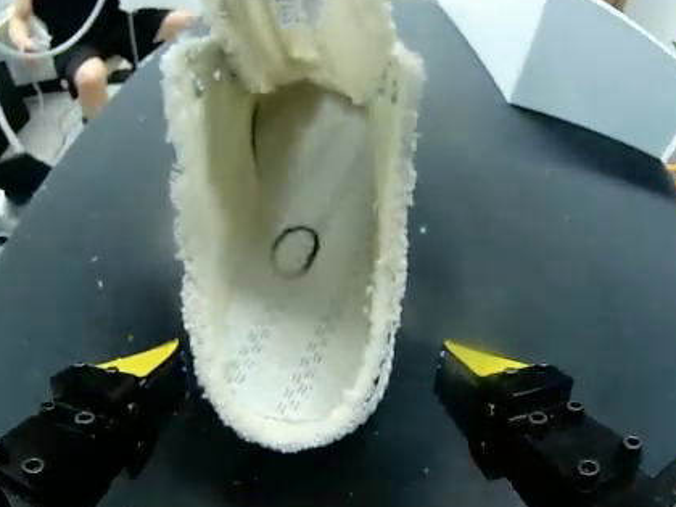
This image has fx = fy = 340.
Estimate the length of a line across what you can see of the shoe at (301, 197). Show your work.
Physical size ~ 7.9 cm
Opposite edges: (171, 197), (412, 197)
Size in pixels = 412 - 171 = 241 px
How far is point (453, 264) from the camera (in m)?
0.17
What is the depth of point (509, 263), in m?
0.18
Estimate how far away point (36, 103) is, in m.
1.59
